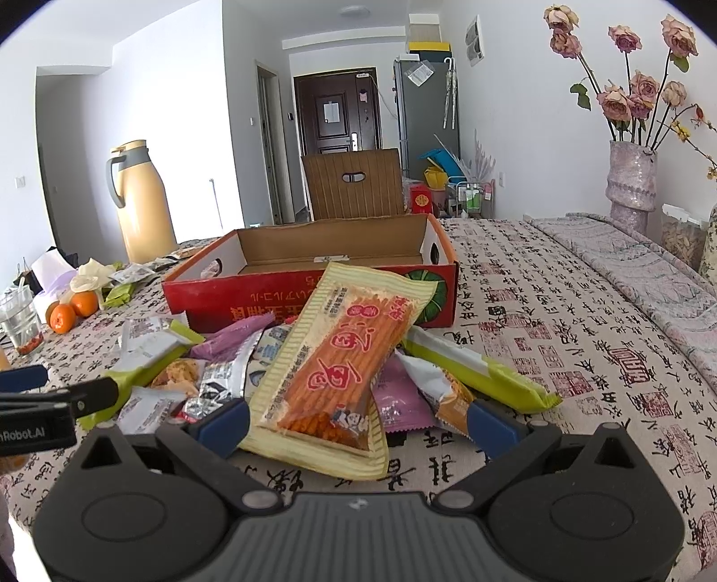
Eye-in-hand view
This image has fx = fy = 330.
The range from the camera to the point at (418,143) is 2720 millimeters.
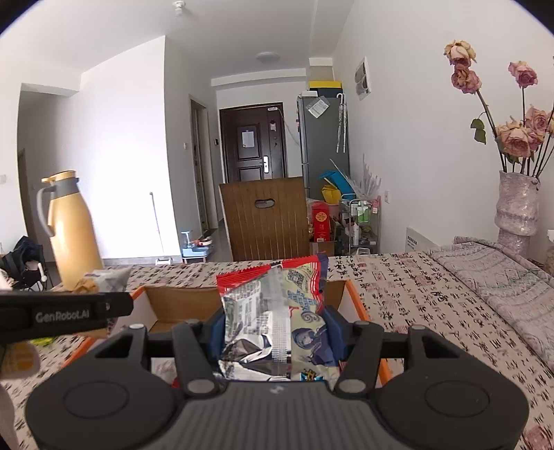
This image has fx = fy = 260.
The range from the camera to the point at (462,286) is 419 millimeters.
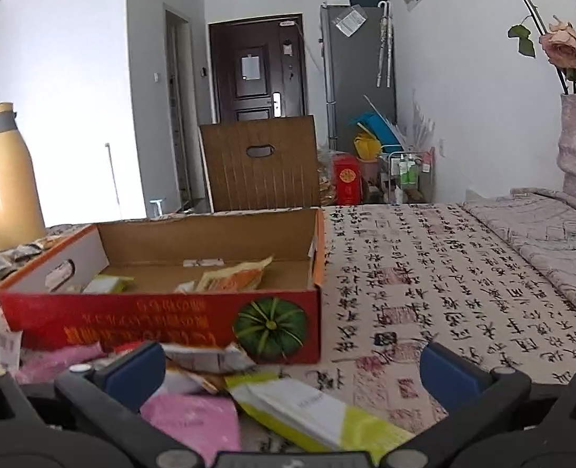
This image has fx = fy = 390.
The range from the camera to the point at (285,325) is 290 millimeters.
